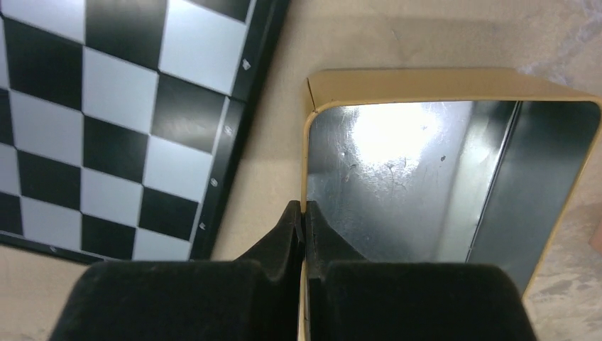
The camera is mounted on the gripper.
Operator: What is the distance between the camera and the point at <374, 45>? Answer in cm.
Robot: 14.3 centimetres
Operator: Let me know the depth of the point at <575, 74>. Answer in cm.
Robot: 15.1 centimetres
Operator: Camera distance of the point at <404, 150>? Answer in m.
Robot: 0.155 metres
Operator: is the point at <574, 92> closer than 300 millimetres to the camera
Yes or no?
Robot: yes
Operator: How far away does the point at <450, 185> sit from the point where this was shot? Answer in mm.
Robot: 166 millimetres
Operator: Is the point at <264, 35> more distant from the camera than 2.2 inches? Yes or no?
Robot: yes
